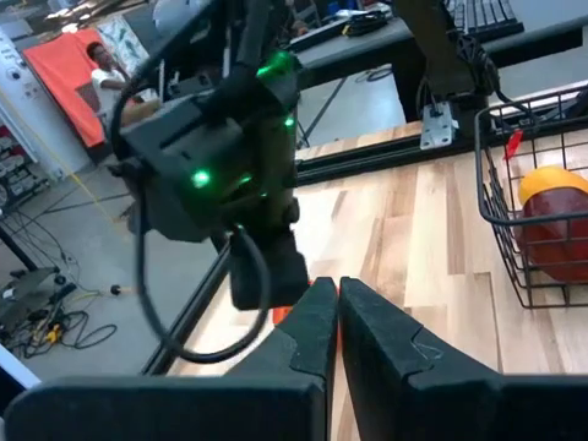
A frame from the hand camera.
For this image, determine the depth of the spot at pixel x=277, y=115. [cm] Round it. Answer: About 26 centimetres.
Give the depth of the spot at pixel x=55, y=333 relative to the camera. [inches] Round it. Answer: About 94 inches.
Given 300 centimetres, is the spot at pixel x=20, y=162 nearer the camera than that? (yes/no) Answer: No
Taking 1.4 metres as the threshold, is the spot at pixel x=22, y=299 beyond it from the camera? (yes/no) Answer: Yes
